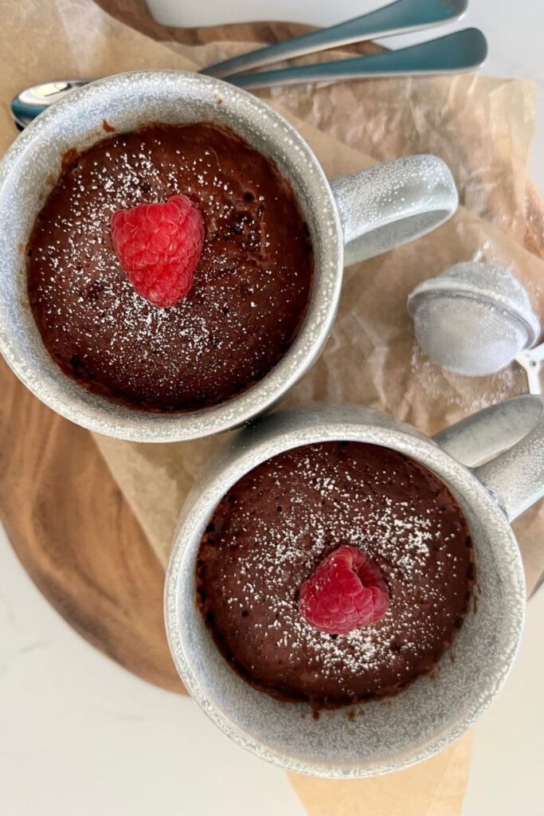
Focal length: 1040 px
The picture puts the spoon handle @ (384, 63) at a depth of 327 mm.
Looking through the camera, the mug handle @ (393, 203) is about 274 mm away.
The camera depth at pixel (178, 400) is 297 mm.
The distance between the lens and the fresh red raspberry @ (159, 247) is 264 mm.
